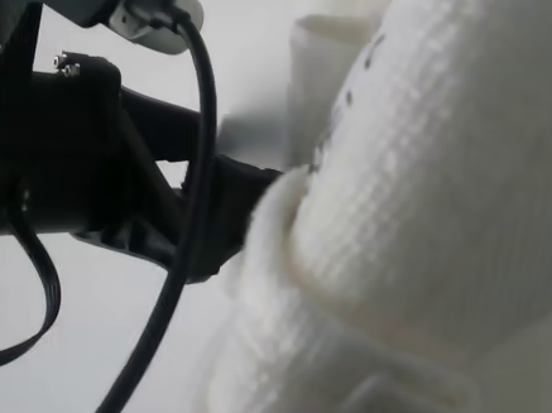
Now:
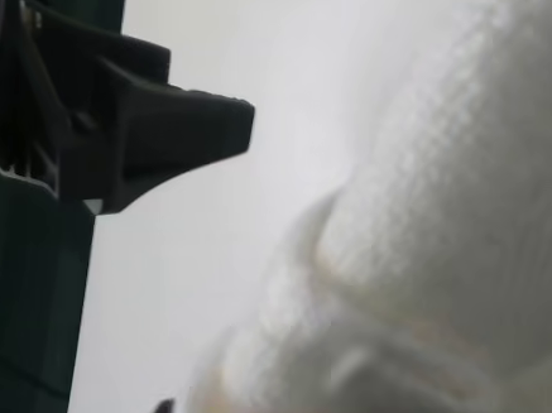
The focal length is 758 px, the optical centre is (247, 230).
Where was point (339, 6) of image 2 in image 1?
hidden
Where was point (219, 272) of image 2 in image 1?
[70, 255]
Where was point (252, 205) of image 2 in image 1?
hidden
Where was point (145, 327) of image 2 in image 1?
[11, 318]
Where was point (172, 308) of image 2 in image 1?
[33, 296]
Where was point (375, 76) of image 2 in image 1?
[180, 64]
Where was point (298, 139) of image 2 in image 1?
hidden
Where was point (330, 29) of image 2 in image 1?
hidden
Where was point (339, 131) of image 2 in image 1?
hidden
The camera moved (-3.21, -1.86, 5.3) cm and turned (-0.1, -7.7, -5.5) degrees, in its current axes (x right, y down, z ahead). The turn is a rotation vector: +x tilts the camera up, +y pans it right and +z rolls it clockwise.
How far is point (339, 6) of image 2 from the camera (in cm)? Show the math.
Match in image 1: hidden, so can't triangulate
Depth by eye ≈ 38.6 cm
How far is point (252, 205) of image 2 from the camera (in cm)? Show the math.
Match in image 1: hidden, so can't triangulate
Depth by eye ≈ 44.1 cm
